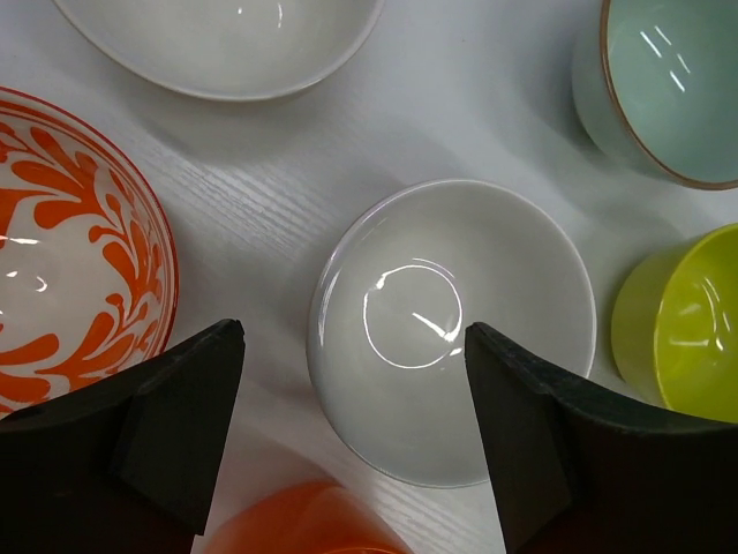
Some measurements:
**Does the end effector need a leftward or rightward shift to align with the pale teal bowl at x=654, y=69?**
right

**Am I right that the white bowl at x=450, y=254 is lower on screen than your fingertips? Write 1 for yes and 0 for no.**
0

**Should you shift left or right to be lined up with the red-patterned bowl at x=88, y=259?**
left

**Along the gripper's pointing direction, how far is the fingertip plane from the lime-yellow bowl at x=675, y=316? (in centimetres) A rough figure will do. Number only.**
7

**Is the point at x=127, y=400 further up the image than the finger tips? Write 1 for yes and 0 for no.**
0

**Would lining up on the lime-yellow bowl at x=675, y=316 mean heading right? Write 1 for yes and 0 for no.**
1

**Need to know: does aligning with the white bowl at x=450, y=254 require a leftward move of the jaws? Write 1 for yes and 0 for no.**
0

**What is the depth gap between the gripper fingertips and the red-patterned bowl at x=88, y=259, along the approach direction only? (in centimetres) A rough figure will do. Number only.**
4

